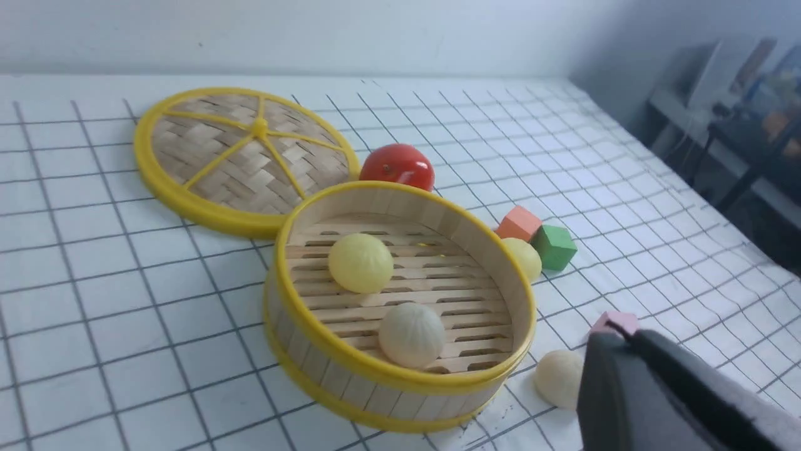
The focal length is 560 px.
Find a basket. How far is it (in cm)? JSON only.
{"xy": [457, 274], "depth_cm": 51.8}
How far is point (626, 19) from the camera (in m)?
1.009
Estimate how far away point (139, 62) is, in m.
0.625
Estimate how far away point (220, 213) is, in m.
0.490
